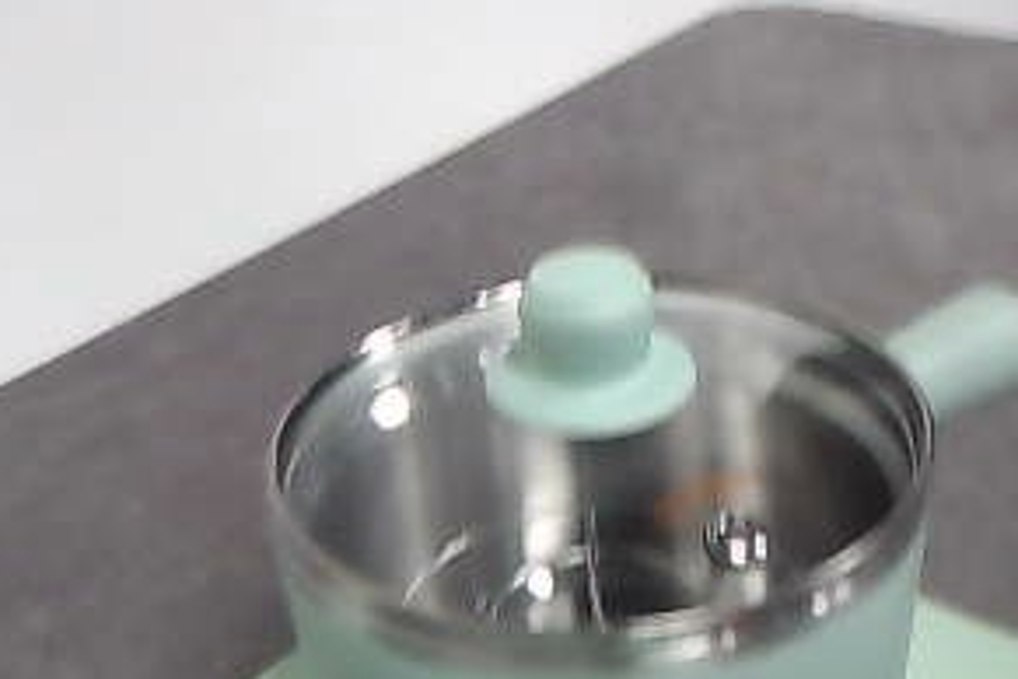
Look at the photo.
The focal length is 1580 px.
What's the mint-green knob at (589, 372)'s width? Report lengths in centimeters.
4.3 cm.
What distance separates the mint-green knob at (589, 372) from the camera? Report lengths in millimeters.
360 mm.
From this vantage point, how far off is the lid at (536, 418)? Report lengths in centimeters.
36.4 cm.
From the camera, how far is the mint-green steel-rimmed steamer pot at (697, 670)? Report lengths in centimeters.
32.4 cm.
